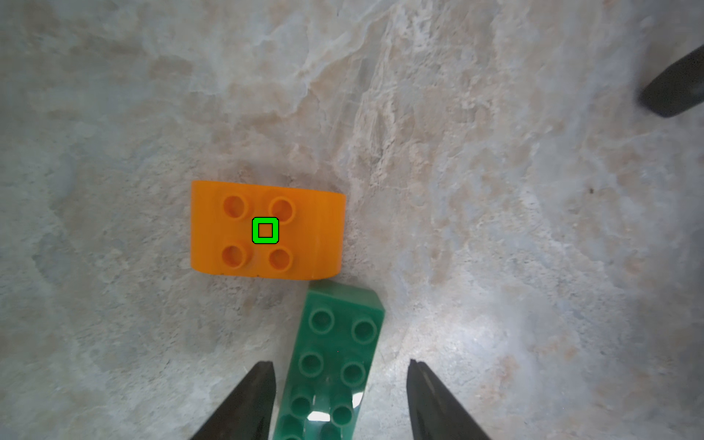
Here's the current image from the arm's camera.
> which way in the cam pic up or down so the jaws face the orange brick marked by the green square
up
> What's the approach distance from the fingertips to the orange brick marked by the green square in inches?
0.6
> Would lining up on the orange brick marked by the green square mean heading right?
No
